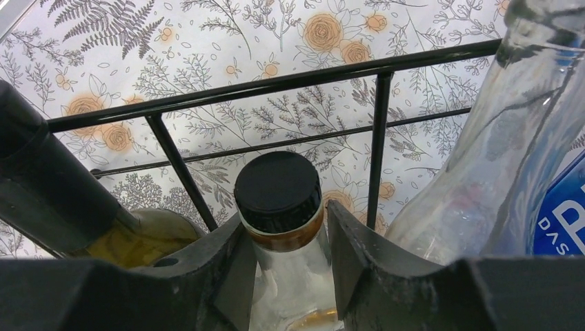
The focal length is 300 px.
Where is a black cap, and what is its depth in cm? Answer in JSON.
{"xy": [276, 189], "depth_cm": 9.6}
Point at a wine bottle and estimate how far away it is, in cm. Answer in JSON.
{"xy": [59, 207], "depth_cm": 9.9}
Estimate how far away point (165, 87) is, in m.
0.312
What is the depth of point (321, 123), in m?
0.309
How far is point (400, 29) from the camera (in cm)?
30.6
